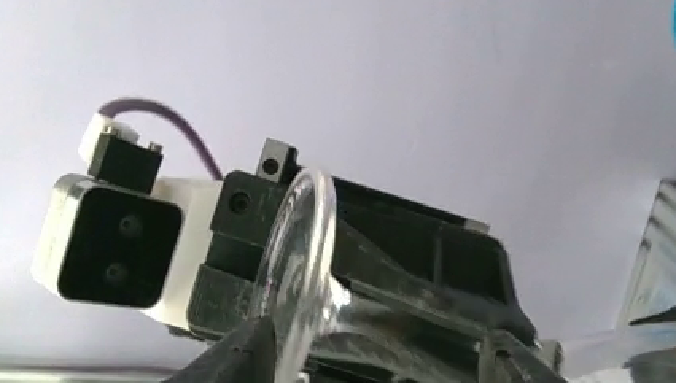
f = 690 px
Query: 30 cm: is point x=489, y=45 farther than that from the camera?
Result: Yes
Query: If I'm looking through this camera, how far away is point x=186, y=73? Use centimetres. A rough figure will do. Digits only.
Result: 70
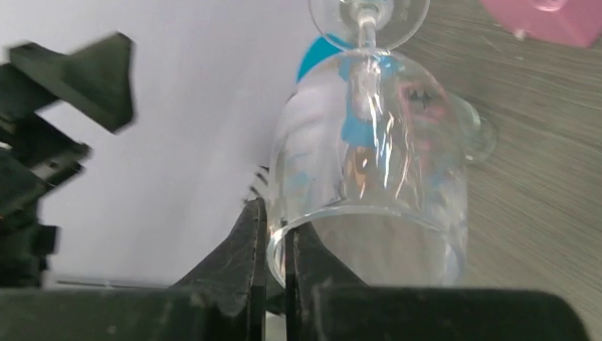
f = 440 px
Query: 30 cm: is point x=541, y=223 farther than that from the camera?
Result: Yes
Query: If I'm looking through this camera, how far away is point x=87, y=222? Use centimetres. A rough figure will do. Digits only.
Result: 70
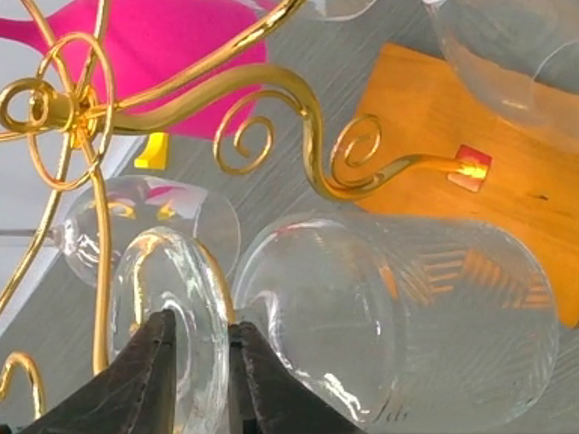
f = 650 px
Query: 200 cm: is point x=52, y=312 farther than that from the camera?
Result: No
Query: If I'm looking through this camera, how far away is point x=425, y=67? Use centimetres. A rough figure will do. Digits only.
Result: 48
